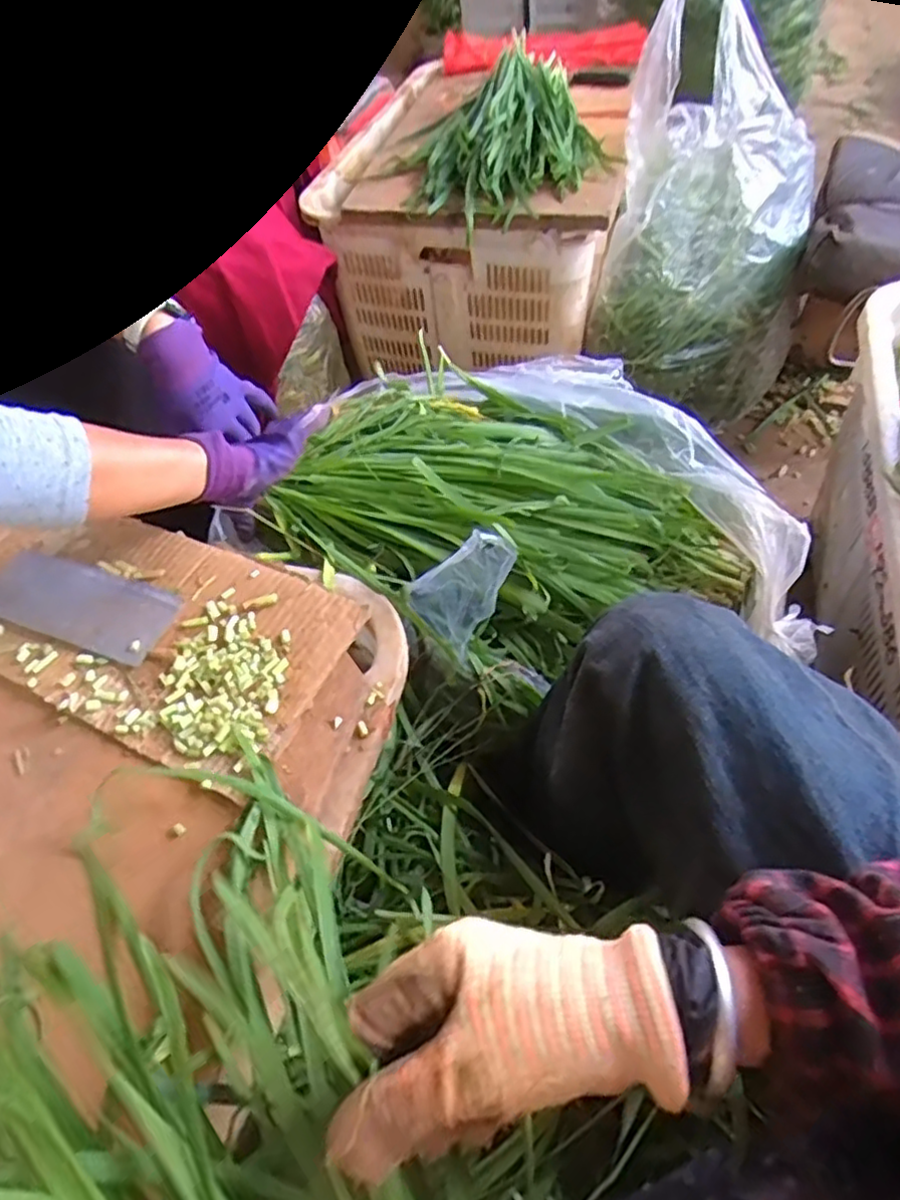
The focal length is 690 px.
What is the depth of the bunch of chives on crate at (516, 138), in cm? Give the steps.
Endpoints: (406, 203), (579, 115)
Real size ≈ 26.7 cm
Size in pixels = √((579 − 406)² + (203 − 115)²) = 194 px
Depth = focal length × real size / size in pixels = 690 × 26.7 / 194 = 95.0 cm
